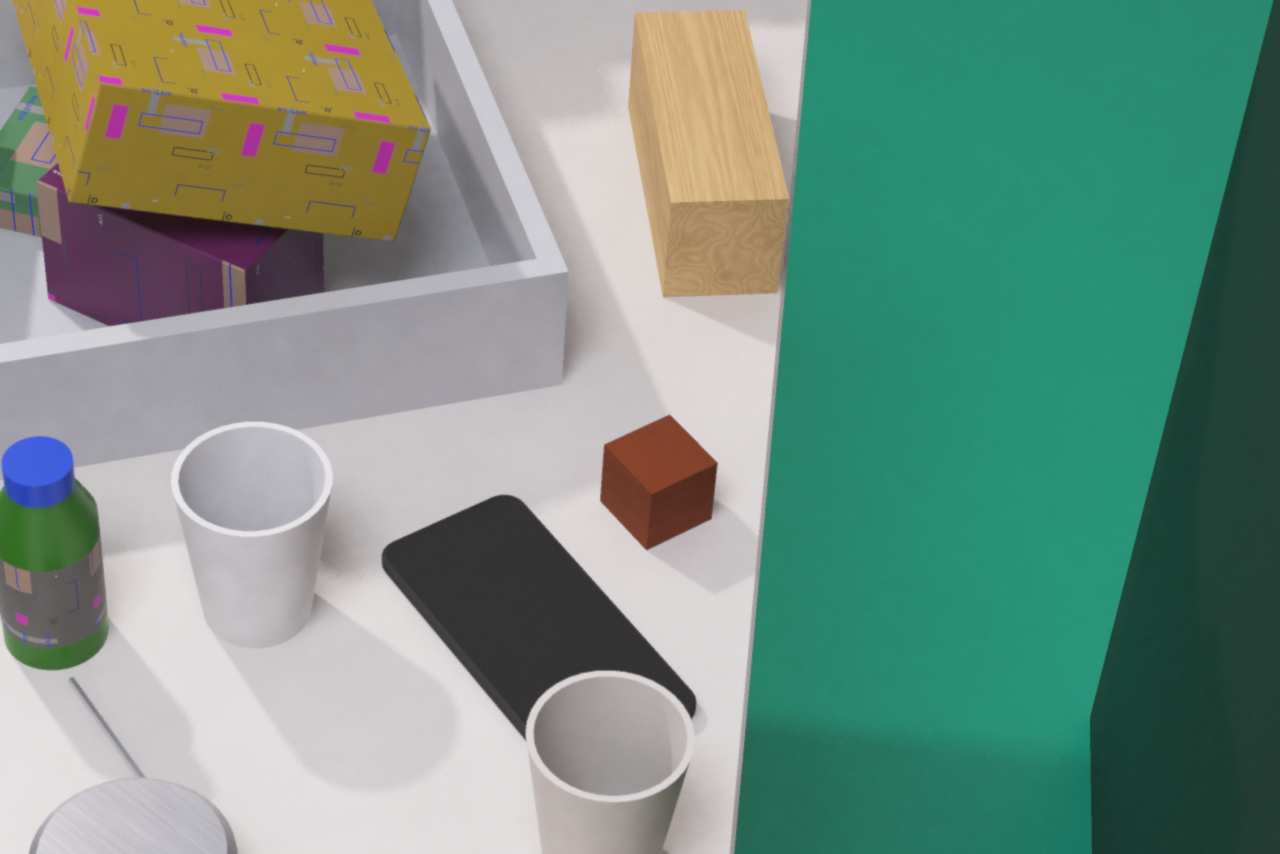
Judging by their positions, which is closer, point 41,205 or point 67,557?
point 67,557

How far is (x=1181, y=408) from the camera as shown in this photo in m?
1.992

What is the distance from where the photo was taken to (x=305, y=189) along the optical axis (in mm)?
1418

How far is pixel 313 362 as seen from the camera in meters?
1.438

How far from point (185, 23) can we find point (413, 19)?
229 millimetres

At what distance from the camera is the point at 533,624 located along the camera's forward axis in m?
1.375

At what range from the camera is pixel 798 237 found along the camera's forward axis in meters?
2.645

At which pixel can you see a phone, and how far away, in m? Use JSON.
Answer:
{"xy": [518, 606], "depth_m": 1.382}

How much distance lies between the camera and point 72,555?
1.304m

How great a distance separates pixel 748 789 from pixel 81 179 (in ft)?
3.173

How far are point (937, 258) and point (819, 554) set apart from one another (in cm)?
37.6

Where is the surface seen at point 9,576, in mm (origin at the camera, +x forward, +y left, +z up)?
(1312, 272, -65)

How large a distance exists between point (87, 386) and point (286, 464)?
0.115 m

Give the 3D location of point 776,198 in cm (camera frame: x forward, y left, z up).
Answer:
(151.2, -6.8, 11.4)

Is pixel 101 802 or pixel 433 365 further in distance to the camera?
pixel 433 365

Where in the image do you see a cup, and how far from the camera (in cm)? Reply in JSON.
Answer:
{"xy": [607, 757], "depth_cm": 128.3}

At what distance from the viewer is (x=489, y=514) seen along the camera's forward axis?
1.422 meters

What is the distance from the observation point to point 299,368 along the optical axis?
1.438 meters

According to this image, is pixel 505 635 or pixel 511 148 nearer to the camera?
pixel 505 635
